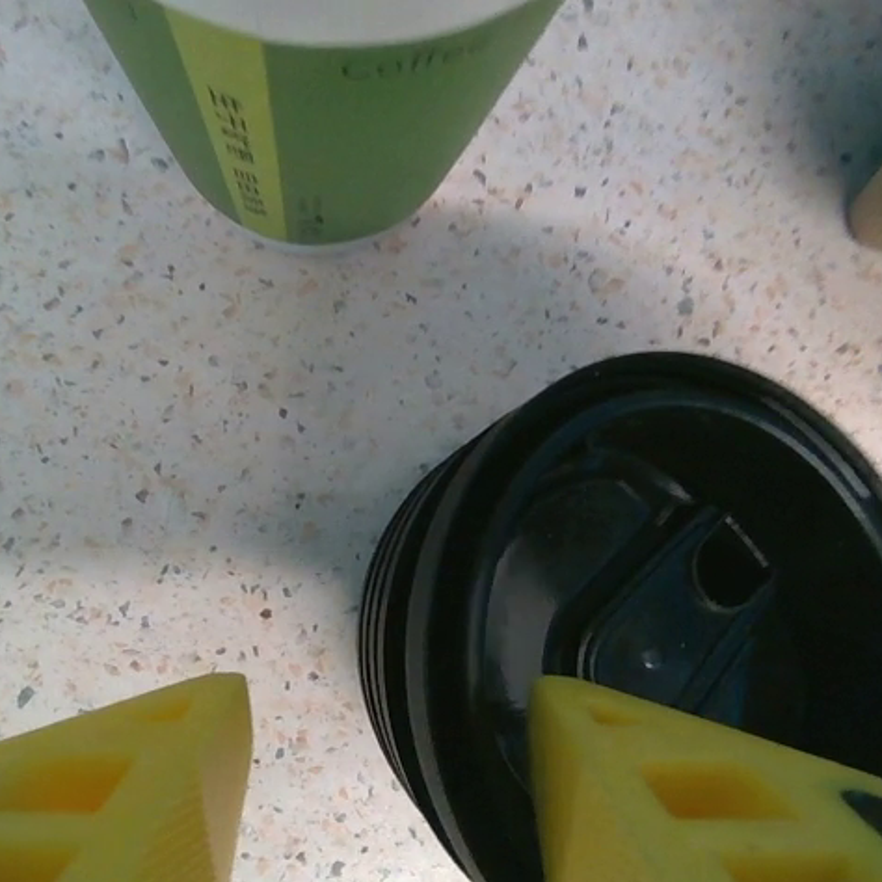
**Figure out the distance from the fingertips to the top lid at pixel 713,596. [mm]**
64

